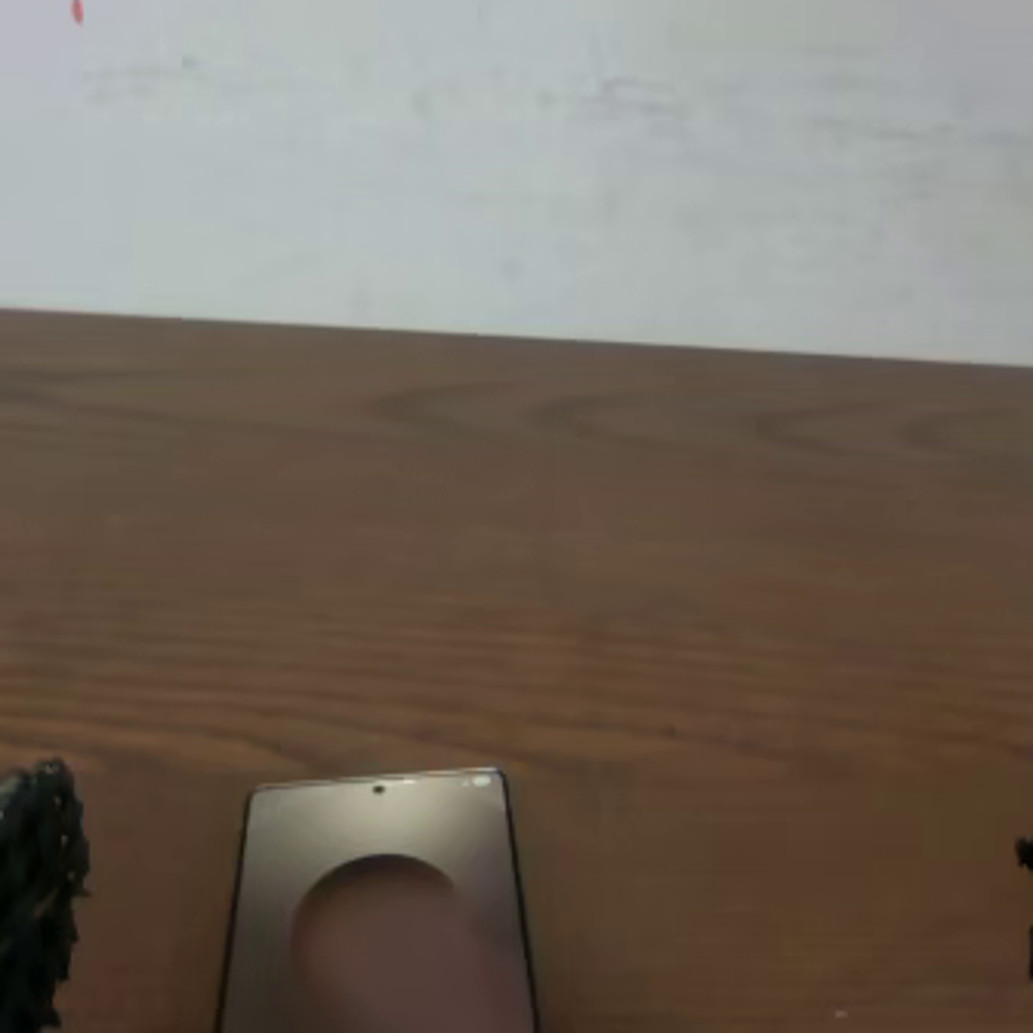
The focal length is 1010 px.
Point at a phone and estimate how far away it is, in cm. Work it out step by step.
Position in the image: (380, 923)
Edge pixels: (235, 900), (522, 900)
Apparent size = 522 - 235 = 287 px
True size ≈ 7.8 cm
Distance = focal length × true size / apparent size = 1010 × 7.8 / 287 = 27.4 cm
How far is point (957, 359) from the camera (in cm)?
66.4
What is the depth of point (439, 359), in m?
0.582
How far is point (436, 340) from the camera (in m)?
0.604
